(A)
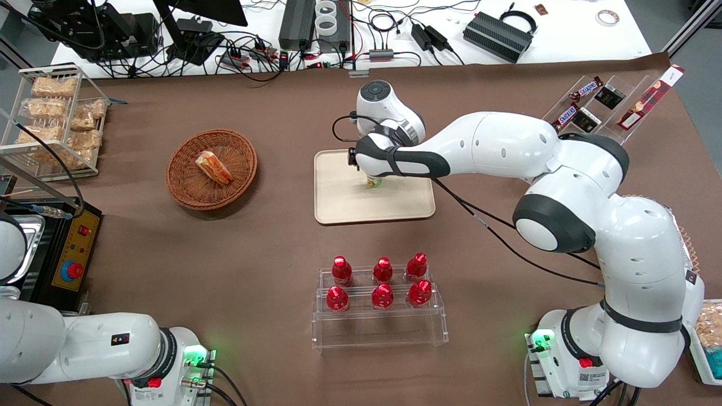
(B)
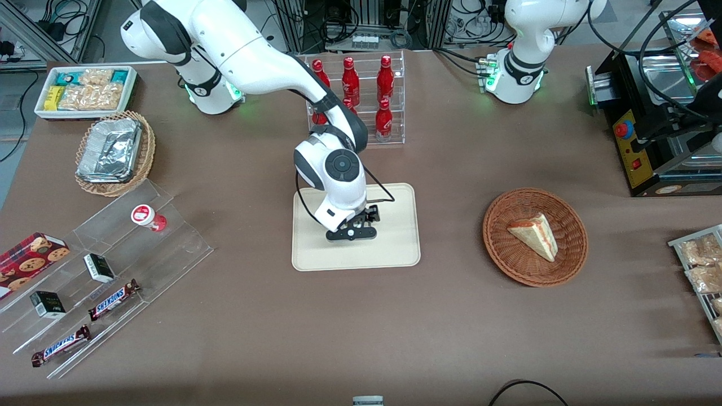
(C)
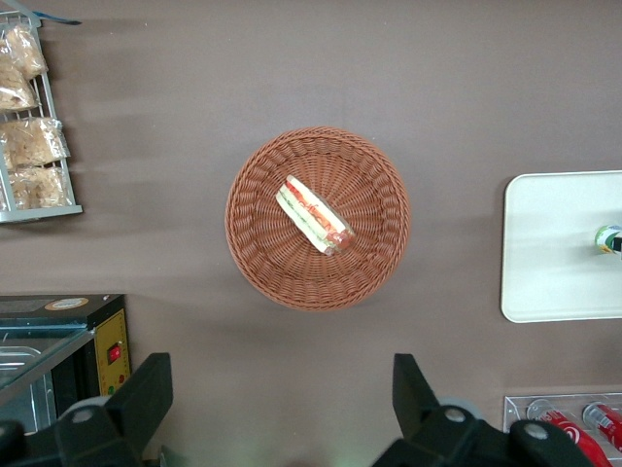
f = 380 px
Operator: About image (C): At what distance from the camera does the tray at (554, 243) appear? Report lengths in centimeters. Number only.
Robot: 64.7
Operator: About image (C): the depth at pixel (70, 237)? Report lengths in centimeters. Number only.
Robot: 63.1
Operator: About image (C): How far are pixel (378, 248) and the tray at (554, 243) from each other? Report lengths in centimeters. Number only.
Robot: 31.3
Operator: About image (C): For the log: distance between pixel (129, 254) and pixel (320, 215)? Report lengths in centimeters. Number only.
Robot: 33.8
